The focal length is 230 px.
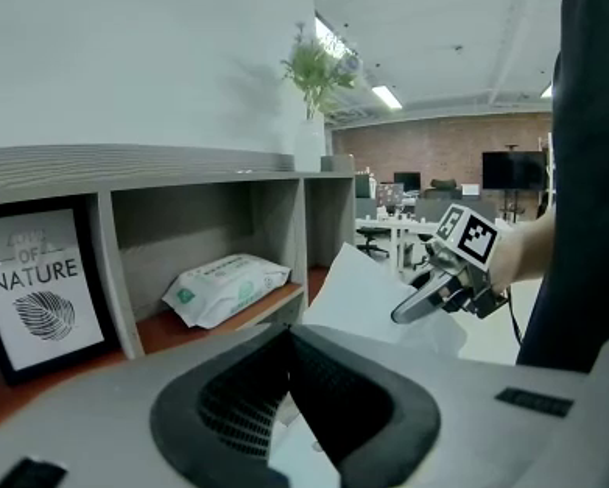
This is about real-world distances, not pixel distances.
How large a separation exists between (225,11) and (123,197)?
43.3 centimetres

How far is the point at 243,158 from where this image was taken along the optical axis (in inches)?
17.31

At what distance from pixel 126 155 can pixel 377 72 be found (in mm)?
3861

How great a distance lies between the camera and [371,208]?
8.718ft

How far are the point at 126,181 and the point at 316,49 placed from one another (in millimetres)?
442

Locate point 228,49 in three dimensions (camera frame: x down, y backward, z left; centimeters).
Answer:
(-39.3, -36.5, 15.2)

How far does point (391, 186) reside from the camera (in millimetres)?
2712

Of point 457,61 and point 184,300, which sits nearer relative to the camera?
point 184,300

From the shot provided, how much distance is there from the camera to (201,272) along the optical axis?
37.7 cm

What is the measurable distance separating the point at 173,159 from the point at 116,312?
23.7 centimetres

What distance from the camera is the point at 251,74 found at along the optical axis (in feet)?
1.41

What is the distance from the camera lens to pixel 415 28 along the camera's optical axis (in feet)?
6.04

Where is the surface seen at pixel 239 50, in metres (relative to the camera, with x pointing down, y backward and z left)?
(-0.408, -0.388, 0.136)

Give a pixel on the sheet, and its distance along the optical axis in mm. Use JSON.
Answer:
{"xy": [354, 293], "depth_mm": 386}

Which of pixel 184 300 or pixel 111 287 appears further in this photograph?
pixel 184 300

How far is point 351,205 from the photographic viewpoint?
639 millimetres

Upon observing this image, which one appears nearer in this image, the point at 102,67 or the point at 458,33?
the point at 102,67

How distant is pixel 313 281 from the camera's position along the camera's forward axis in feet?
2.07
